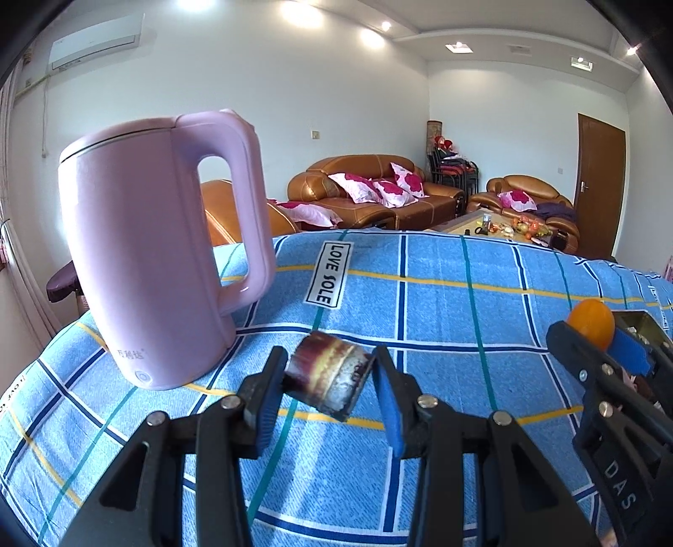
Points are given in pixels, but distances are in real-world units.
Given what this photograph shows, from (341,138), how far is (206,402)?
2.918 m

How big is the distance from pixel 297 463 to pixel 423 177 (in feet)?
12.465

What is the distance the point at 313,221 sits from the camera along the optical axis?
128.6cm

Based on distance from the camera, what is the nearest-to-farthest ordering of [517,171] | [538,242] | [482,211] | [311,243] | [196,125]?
1. [196,125]
2. [311,243]
3. [538,242]
4. [482,211]
5. [517,171]

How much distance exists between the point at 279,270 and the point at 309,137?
8.080ft

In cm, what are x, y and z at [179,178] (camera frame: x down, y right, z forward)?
(-7.7, -10.5, 14.7)

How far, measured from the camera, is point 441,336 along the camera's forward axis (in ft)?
0.715

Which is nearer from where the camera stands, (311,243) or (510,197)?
(311,243)

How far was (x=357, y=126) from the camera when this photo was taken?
258.0cm

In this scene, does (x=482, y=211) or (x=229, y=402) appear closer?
(x=229, y=402)

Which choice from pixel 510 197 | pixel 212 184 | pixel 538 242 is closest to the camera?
pixel 212 184

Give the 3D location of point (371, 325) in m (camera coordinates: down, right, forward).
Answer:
(0.035, 0.039, 0.236)

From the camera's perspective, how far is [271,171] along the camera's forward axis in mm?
2145

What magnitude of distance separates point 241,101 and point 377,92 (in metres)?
1.881

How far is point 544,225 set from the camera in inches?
62.55

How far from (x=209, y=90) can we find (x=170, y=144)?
2.153 meters

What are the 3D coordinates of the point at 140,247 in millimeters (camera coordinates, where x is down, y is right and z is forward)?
(-28, -128, 138)

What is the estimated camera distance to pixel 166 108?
50.68 inches

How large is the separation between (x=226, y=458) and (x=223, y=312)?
177 mm

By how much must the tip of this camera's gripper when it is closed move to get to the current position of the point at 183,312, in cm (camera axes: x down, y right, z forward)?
(-1.5, -11.4, 4.7)

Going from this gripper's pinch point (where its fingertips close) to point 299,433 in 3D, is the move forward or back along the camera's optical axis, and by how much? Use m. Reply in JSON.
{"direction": "forward", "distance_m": 0.023}

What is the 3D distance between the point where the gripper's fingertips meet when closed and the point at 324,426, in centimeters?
6.6

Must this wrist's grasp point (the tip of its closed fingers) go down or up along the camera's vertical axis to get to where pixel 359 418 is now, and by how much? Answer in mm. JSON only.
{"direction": "down", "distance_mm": 56}

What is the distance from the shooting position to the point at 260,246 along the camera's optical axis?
19.0cm

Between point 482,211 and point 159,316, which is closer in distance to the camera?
point 159,316

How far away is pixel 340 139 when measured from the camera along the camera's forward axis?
8.225 ft

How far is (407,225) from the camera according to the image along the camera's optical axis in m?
2.104
